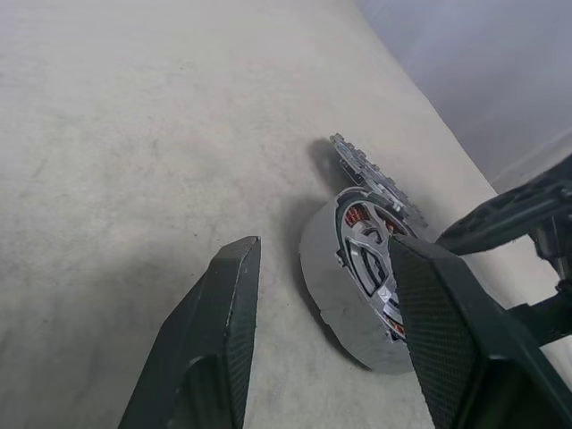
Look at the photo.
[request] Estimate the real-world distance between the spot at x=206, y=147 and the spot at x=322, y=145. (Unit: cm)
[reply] 10.7 centimeters
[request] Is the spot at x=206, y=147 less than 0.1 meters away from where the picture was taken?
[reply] no
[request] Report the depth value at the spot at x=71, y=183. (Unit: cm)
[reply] 11.8 centimeters
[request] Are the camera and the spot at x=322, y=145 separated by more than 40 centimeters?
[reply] no
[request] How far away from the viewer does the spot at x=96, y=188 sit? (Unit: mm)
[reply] 124 millimeters
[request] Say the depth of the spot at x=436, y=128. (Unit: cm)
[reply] 59.2 centimeters
